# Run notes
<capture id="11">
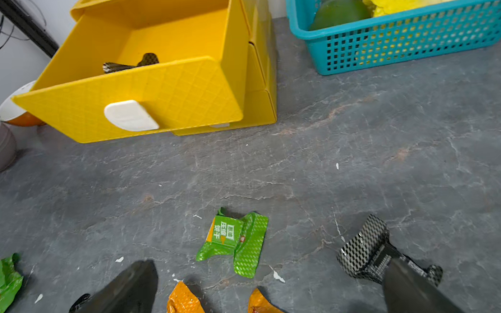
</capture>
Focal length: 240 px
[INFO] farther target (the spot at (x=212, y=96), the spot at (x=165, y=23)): The spot at (x=165, y=23).
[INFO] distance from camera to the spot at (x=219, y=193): 36.2 centimeters.
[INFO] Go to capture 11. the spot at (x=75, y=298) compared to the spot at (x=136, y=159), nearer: The spot at (x=75, y=298).
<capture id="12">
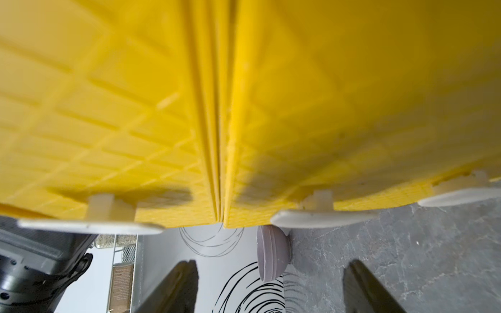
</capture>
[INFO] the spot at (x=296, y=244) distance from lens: 50.9 centimeters.
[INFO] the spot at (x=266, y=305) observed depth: 68.2 centimeters.
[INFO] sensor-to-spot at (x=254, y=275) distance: 69.8 centimeters.
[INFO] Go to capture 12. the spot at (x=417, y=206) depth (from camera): 18.2 centimeters.
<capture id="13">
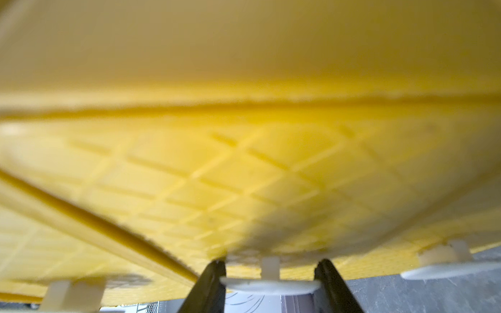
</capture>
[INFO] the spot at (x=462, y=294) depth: 13.8 centimeters.
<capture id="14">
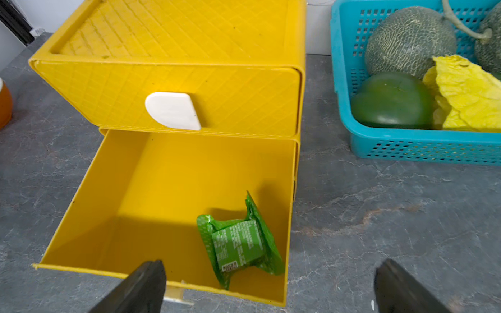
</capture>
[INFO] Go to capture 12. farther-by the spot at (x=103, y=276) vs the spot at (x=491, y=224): 46.6 centimeters.
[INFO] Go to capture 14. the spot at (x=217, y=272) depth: 21.8 centimeters.
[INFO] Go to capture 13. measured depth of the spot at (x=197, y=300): 7.6 centimeters.
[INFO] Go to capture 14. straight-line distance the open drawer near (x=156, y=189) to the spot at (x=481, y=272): 37.3 centimeters.
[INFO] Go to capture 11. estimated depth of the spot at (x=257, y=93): 33.7 centimeters.
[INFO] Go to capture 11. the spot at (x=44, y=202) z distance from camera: 46.1 centimeters.
